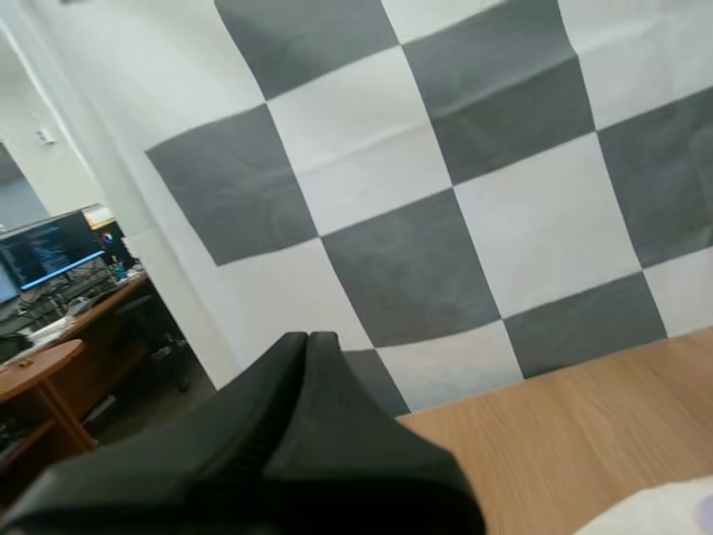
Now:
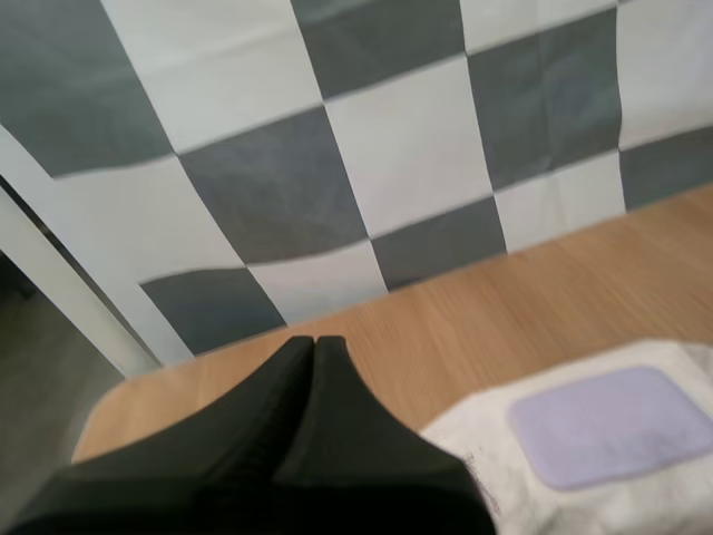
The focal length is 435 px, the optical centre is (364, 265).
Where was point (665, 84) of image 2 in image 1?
out of view
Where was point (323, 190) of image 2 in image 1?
[453, 269]
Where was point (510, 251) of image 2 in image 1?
[672, 335]
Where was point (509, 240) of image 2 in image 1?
[669, 322]
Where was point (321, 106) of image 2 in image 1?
[450, 189]
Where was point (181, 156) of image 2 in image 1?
[323, 238]
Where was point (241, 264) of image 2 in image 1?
[370, 346]
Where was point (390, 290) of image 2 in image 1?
[527, 377]
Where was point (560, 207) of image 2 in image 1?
out of view
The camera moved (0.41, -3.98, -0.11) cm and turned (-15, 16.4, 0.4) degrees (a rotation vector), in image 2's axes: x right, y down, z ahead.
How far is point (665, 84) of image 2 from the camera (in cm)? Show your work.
Match in image 1: out of view, so can't triangulate
Depth: about 46.6 cm
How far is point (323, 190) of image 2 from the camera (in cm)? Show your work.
Match in image 1: (453, 269)
Lens distortion: small
With the camera's turn undone = (453, 269) rotated by (15, -16.4, -0.4) degrees = (327, 153)
Disparity in y = 153 - 190 = -37 px
Pixels from centre = 153 - 265 = -112 px
Depth = (focal length * move down - pixels from centre * move ahead) / disparity = (435 * (-3.98) - (-112) * (-0.11)) / (-37) = (-1731.3 - 12.32) / (-37) = -1743.62 / (-37) = 47.1 cm
